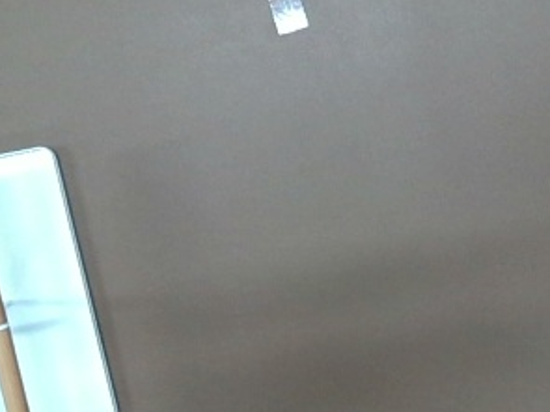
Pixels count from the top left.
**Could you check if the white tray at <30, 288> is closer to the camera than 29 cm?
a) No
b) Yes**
a)

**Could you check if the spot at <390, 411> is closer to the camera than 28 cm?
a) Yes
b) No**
b)

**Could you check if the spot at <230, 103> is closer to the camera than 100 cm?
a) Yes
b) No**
a)

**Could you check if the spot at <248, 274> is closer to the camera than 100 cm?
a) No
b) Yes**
b)

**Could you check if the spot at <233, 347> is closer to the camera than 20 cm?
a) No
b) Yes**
a)

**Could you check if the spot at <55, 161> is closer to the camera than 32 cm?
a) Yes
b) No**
b)

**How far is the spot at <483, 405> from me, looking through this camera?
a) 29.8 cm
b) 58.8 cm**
b)

